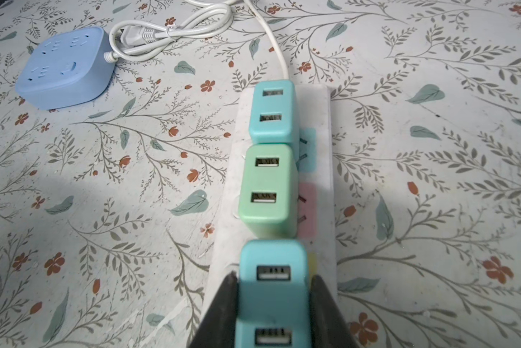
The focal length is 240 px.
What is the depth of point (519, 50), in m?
0.222
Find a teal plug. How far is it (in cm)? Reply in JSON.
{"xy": [274, 323], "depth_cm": 8.1}
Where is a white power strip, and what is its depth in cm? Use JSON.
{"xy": [233, 234], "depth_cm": 15.7}
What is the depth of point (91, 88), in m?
0.276
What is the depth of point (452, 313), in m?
0.145
